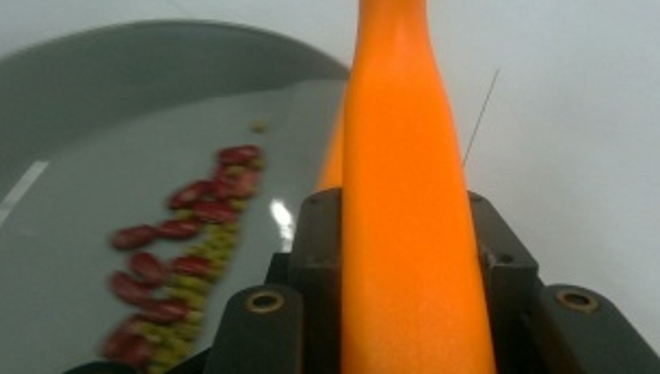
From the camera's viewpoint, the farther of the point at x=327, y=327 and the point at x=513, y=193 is the point at x=513, y=193.
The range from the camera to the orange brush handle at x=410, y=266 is 7.6 cm.
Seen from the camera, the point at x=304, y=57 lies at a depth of 21.2 cm.
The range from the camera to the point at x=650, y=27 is 18.7 cm.
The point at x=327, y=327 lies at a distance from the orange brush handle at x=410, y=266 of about 1.7 cm.
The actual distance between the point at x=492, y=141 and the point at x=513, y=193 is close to 2.3 cm.
